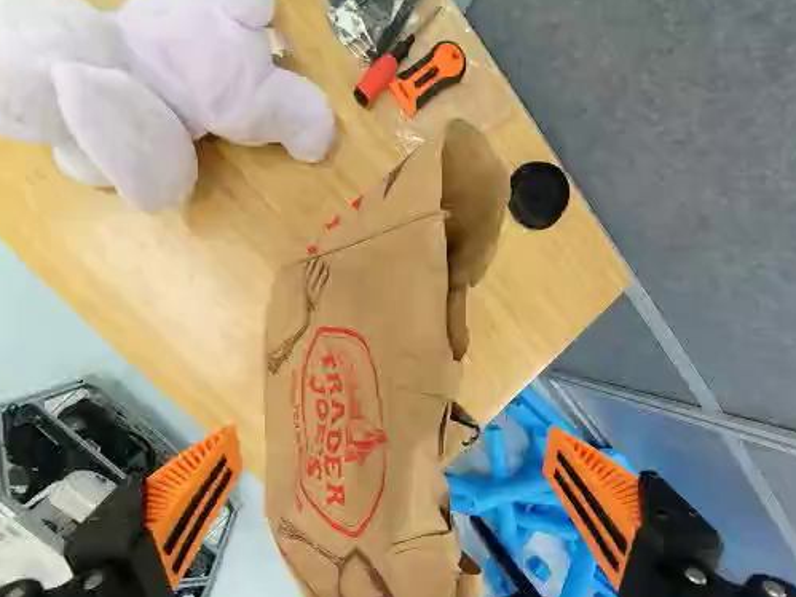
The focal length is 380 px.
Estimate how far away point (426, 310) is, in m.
0.217
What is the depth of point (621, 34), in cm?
39.8
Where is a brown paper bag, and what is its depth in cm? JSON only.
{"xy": [367, 329], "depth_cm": 27.3}
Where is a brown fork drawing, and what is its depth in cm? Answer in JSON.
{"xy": [316, 270], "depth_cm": 29.5}
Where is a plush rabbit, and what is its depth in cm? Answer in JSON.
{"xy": [118, 86], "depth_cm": 28.4}
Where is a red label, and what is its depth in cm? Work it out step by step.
Location: (338, 422)
Endpoints: (341, 328), (341, 532)
Size in pixels = 532 − 328 = 204 px
True size ≈ 17.9 cm
Depth = focal length × true size ÷ size in pixels = 380 × 17.9 ÷ 204 = 33.3 cm
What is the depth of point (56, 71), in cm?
25.7
